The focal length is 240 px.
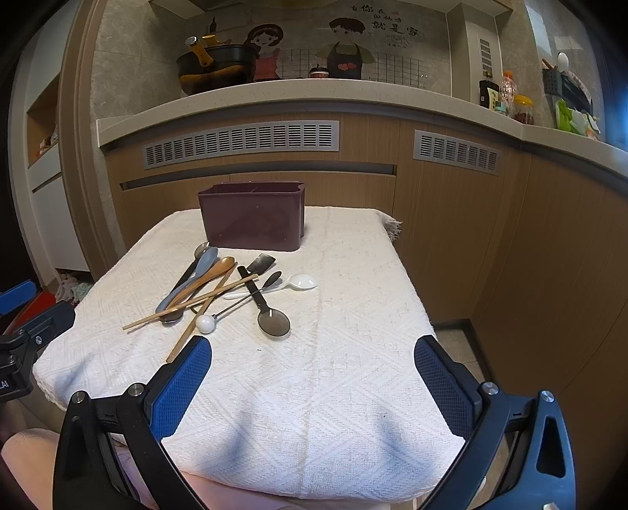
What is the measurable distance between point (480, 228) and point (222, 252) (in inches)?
28.47

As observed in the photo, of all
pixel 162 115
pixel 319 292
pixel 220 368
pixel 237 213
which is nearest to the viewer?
pixel 220 368

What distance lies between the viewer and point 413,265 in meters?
0.706

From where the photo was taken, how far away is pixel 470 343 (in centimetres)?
81.2

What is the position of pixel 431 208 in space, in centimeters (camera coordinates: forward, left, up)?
(60.5, -33.1, 16.3)

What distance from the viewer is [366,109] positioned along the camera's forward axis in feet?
1.604

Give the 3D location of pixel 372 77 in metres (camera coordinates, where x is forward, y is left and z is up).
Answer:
(0.844, -0.277, 0.880)

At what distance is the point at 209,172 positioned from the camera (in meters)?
0.600

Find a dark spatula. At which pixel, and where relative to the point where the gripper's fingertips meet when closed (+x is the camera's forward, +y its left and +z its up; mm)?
(260, 263), offset (239, 82, 41)

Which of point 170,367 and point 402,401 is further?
point 402,401

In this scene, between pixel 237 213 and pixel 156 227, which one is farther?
pixel 156 227

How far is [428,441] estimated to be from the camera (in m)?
0.145

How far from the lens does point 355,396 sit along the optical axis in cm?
19.2

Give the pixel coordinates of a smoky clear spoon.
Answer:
[273, 319]

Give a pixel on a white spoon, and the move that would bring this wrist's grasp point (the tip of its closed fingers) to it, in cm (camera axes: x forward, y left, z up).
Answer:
(290, 284), offset (19.6, 3.1, 1.2)

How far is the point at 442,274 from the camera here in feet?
2.345

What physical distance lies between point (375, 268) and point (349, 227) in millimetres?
160

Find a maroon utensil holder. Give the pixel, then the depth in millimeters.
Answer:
(253, 217), 388 millimeters

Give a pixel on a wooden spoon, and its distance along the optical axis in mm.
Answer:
(208, 274), 345 mm

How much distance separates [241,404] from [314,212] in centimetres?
47.7

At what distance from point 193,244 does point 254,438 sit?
395 millimetres

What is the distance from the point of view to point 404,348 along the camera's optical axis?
0.235m
